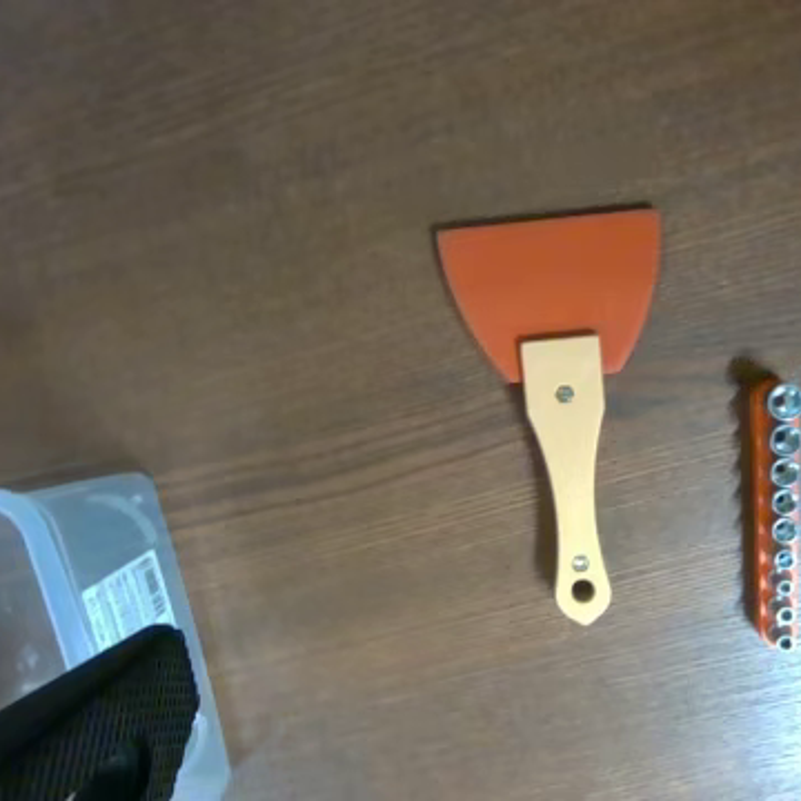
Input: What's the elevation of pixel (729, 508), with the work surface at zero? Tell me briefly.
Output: It's 0 mm up.
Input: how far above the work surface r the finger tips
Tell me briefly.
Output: The tips are 241 mm up.
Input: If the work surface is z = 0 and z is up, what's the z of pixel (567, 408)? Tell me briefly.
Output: It's 17 mm up.
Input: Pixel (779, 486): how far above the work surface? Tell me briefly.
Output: It's 16 mm up.
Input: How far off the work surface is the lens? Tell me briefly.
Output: The camera is at 332 mm.
